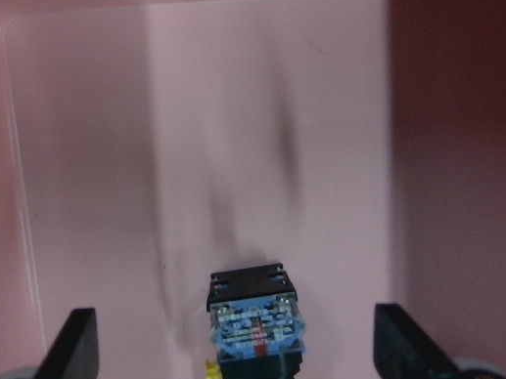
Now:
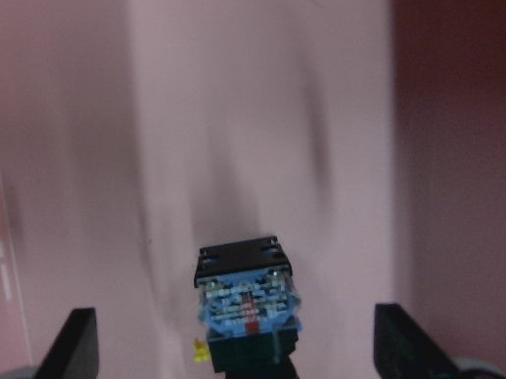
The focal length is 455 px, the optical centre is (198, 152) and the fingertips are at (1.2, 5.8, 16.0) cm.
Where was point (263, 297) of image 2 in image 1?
[271, 322]
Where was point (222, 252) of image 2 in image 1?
[232, 278]
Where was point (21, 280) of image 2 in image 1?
[39, 289]
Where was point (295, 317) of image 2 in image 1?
[300, 341]
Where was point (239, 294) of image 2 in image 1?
[249, 319]
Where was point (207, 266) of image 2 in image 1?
[218, 291]
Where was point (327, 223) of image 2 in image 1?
[329, 251]
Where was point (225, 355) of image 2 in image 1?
[235, 375]
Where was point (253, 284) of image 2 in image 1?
[261, 310]
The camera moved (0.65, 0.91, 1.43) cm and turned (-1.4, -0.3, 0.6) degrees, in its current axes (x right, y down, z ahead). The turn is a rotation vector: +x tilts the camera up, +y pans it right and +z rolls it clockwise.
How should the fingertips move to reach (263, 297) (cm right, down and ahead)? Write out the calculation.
Same point in image 1: (271, 322)
Lens distortion: small
Without the rotation = (271, 322) rotated by (1.4, 0.3, -0.6) degrees = (275, 309)
Parallax in x = 275 - 263 = 12 px
Pixels from centre = 275 - 198 = 77 px
Depth = (focal length · move right - pixels from centre · move ahead) / parallax = (455 · 0.65 - 77 · 1.43) / 12 = (295.75 - 110.11) / 12 = 185.64 / 12 = 15.5 cm
Right of the camera = (x - centre x) · depth / focal length = (263 - 198) · 15.5 / 455 = 2.2 cm
Down from the camera = (y - centre y) · depth / focal length = (297 - 152) · 15.5 / 455 = 4.9 cm
From the fingertips = (right, down, depth) - fingertips = (2.2, 4.9, 15.5) - (1.2, 5.8, 16.0) = (1.0, -0.9, -0.5) cm
If I closed now, would that point be between the fingertips? yes
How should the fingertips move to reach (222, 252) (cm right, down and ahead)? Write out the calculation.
Same point in image 1: (232, 278)
Lens distortion: small
Without the rotation = (232, 278) rotated by (1.4, 0.3, -0.6) degrees = (235, 266)
Parallax in y = 266 - 252 = 14 px
Pixels from centre = 266 - 152 = 114 px
Depth = (focal length · move down - pixels from centre · move ahead) / parallax = (455 · 0.91 - 114 · 1.43) / 14 = (414.05 - 163.02) / 14 = 251.03 / 14 = 17.9 cm
Right of the camera = (x - centre x) · depth / focal length = (222 - 198) · 17.9 / 455 = 0.9 cm
Down from the camera = (y - centre y) · depth / focal length = (252 - 152) · 17.9 / 455 = 3.9 cm
From the fingertips = (right, down, depth) - fingertips = (0.9, 3.9, 17.9) - (1.2, 5.8, 16.0) = (-0.3, -1.9, 1.9) cm
If I closed now, would that point be between the fingertips? no
